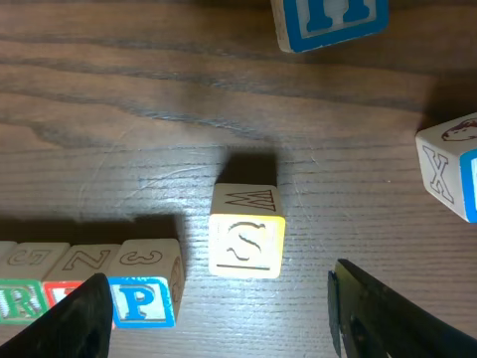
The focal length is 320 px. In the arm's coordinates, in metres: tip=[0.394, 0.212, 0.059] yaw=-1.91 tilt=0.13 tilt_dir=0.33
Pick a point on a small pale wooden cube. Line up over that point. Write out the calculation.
Small pale wooden cube: at (247, 223)
Going straight down, the gripper lands at: (220, 234)
Error right in the picture ≈ 0.011 m
Error up in the picture ≈ 0.005 m
Picture right, in the arm's axes = (cos(yaw), sin(yaw)) = (cos(-1.91), sin(-1.91)) = (-0.333, -0.943)
Picture up, in the arm's axes = (-sin(yaw), cos(yaw)) = (0.943, -0.333)
Move = error right * picture right + error up * picture up = 0.011 * (-0.333, -0.943) + 0.005 * (0.943, -0.333) = (0.001, -0.012) m
New position = tip + move = (0.394, 0.212) + (0.001, -0.012) = (0.395, 0.200) m
Length of the move = sqrt(0.001^2 + (-0.012)^2) = 0.012 m
Lined up before the move (within 0.02 m)? 0.012 < 0.02, so yes
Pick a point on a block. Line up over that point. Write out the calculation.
Block: at (146, 277)
Going straight down, the gripper lands at: (220, 234)
Error right in the picture ≈ -0.032 m
Error up in the picture ≈ -0.024 m
Picture right, in the arm's axes = (cos(yaw), sin(yaw)) = (cos(-1.91), sin(-1.91)) = (-0.333, -0.943)
Picture up, in the arm's axes = (-sin(yaw), cos(yaw)) = (0.943, -0.333)
Move = error right * picture right + error up * picture up = -0.032 * (-0.333, -0.943) + (-0.024) * (0.943, -0.333) = (-0.012, 0.038) m
New position = tip + move = (0.394, 0.212) + (-0.012, 0.038) = (0.382, 0.250) m
Length of the move = sqrt((-0.012)^2 + 0.038^2) = 0.040 m
Lined up before the move (within 0.02 m)? 0.040 >= 0.02, so no
